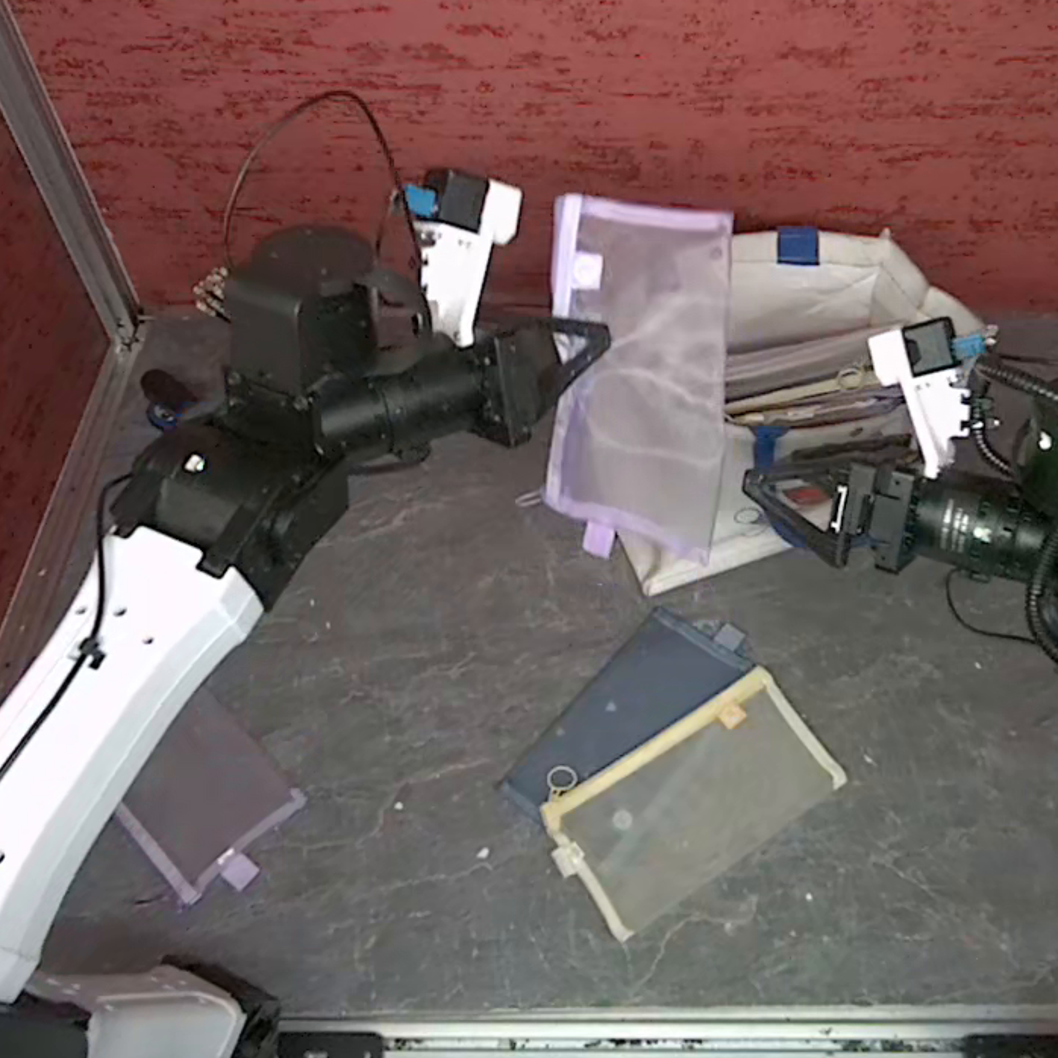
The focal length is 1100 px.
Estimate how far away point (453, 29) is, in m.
0.987
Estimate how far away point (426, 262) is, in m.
0.586
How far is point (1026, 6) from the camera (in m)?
0.974
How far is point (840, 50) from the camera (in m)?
1.005
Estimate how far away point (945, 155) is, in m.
1.101
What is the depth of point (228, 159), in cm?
110.9
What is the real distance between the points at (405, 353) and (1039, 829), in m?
0.660
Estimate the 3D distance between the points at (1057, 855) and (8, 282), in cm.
105.5
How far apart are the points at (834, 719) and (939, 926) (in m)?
0.176
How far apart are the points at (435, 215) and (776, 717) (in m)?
0.544
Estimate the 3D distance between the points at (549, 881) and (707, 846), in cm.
12.7
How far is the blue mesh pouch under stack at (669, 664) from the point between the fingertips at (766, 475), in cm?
31.4
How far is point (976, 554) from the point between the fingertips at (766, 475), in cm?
14.1
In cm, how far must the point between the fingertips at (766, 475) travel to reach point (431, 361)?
23.9
